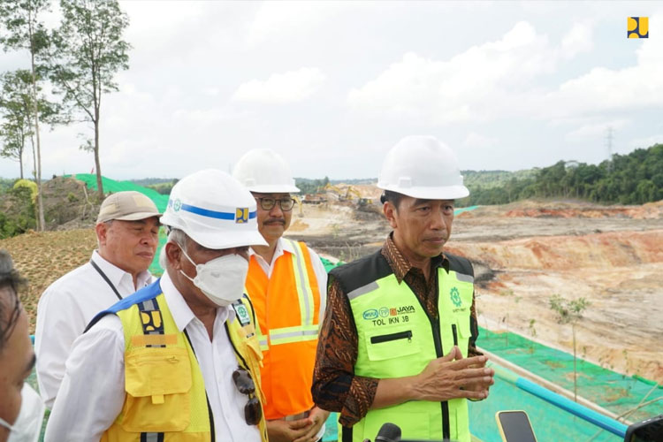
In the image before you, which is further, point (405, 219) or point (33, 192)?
point (33, 192)

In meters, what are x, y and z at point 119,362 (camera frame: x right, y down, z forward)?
(-0.63, 0.42, 1.49)

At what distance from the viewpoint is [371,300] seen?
79.9 inches

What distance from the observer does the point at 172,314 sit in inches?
64.0

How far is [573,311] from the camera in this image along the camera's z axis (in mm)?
12289

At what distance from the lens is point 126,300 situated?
64.1 inches

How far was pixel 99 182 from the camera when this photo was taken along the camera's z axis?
2556 centimetres

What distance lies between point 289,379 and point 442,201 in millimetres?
1163

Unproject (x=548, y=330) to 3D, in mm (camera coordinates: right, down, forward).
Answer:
(5117, 2574, 11859)

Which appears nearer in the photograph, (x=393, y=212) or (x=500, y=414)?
(x=500, y=414)

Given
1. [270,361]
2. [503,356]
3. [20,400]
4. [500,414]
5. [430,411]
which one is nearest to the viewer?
[20,400]

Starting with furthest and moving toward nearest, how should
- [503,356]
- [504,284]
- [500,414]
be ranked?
[504,284] > [503,356] > [500,414]

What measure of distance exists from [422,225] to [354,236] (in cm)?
2306

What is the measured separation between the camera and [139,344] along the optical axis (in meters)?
1.51

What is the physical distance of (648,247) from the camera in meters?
19.5

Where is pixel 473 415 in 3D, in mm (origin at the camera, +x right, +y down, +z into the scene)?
(1075, 1478, 3812)

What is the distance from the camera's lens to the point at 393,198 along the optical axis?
7.25ft

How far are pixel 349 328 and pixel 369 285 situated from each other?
191mm

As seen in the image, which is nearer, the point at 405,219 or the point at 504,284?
the point at 405,219

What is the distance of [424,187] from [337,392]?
914 mm

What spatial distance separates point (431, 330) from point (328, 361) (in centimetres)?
44

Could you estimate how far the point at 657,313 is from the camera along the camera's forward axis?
514 inches

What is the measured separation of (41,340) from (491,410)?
3.13m
